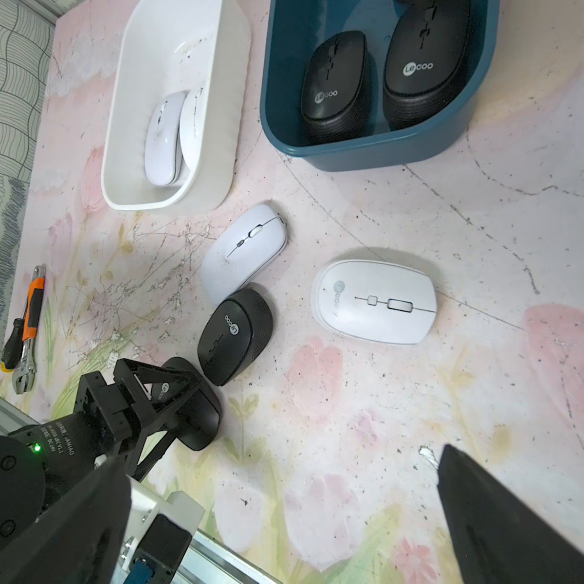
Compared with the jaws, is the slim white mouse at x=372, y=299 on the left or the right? Right
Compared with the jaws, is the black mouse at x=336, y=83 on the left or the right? Right
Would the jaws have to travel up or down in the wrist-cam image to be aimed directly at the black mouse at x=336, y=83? Up
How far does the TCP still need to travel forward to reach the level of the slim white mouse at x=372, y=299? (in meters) 0.15 m
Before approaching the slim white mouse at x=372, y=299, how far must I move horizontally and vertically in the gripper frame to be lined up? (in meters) 0.07 m right, 0.03 m down
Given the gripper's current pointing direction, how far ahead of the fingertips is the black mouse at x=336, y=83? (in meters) 0.25 m
